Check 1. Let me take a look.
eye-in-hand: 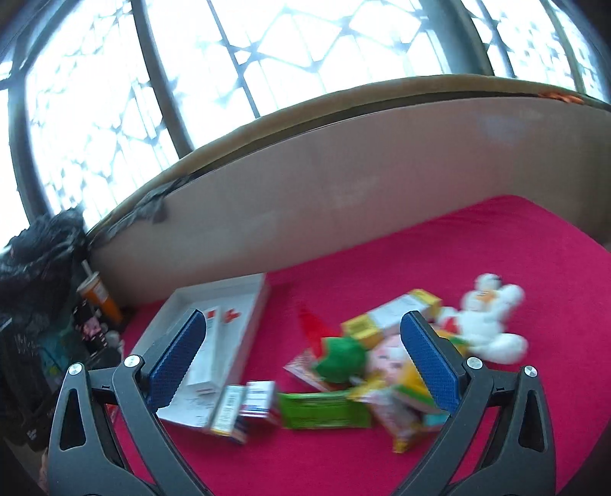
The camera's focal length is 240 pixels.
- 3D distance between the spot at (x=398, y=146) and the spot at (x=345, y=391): 42.2 centimetres
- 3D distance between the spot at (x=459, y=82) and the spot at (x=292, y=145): 44.6 centimetres
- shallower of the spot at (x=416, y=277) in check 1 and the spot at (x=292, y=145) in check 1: the spot at (x=416, y=277) in check 1
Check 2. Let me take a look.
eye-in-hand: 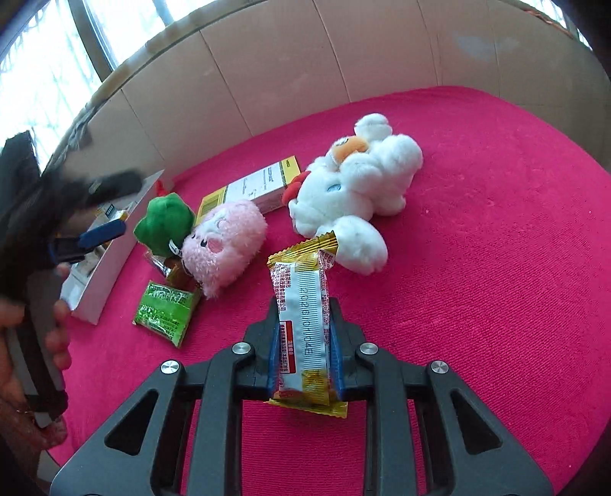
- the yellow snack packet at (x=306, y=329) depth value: 9.4 centimetres
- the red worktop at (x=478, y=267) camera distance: 11.3 centimetres
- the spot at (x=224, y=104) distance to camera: 35.4 centimetres
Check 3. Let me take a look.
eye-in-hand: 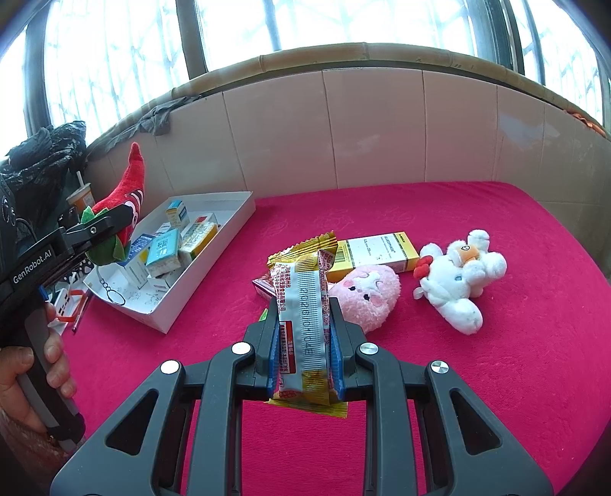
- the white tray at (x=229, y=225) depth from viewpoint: 36.8 centimetres
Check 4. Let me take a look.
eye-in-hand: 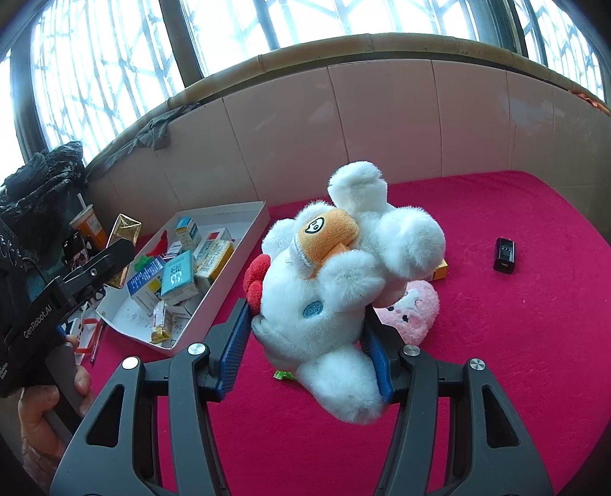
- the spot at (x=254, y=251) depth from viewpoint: 37.9 centimetres
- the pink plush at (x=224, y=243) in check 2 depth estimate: 15.4 centimetres
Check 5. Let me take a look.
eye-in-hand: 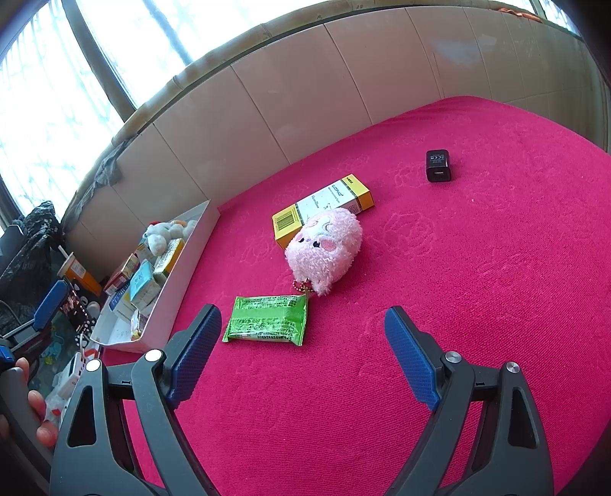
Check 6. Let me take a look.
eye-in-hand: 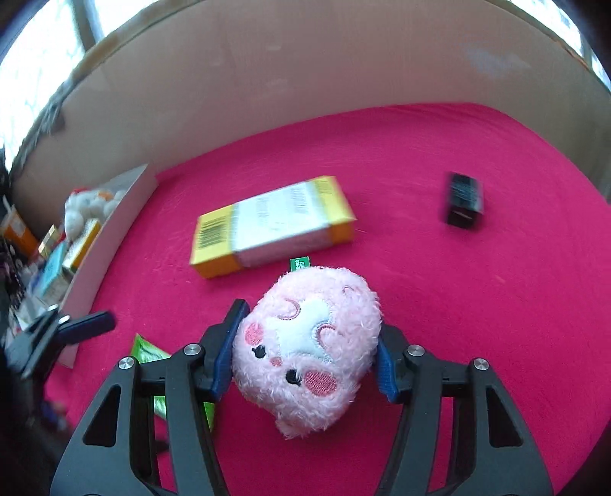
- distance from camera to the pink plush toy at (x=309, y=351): 7.6 centimetres
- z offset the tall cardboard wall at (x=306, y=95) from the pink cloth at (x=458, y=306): 18.8 centimetres
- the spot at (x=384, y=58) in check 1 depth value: 48.1 centimetres
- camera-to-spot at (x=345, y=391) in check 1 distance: 19.1 centimetres
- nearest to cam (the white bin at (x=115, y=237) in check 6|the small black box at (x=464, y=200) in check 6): the small black box
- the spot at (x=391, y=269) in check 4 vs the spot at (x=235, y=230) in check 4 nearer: the spot at (x=391, y=269) in check 4
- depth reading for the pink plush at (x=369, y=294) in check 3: 20.3 centimetres
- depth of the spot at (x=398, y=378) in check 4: 6.8 centimetres
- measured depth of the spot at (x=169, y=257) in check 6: 20.2 centimetres
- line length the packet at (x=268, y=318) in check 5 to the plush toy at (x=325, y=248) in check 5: 7.8 centimetres
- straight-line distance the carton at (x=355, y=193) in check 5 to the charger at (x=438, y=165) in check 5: 10.3 centimetres
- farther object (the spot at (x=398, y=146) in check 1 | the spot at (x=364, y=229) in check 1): the spot at (x=364, y=229) in check 1
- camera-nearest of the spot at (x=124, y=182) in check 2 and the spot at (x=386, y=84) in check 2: the spot at (x=124, y=182) in check 2
